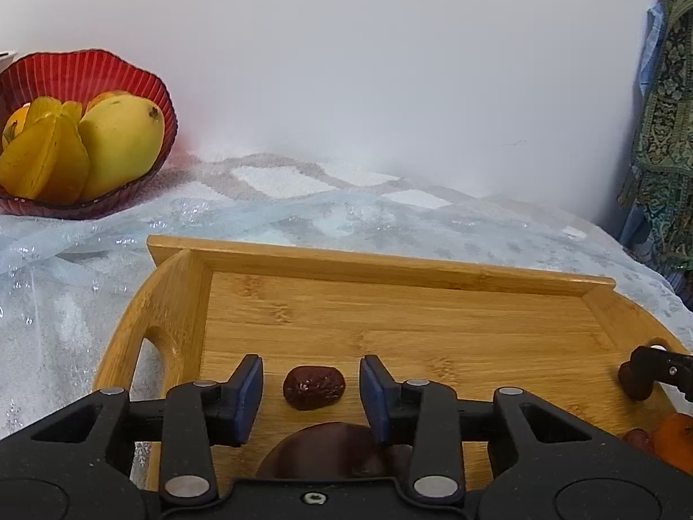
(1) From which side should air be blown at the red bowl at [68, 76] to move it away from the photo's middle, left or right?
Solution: Right
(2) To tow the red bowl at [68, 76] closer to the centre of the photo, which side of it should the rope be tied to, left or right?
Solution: Right
